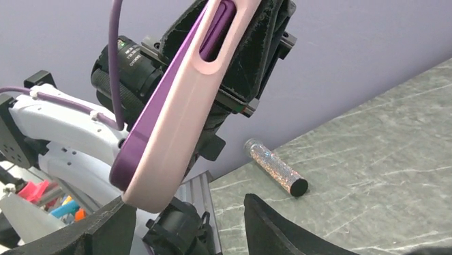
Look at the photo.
<question>Determine if the end effector, advanced 600 mm along its pointing direction, would still be short of the glittery tube seen at (288, 178).</question>
<answer>nope</answer>
<question>How far to the side of the end effector does the glittery tube seen at (288, 178) lie?</question>
<answer>right: 168 mm</answer>
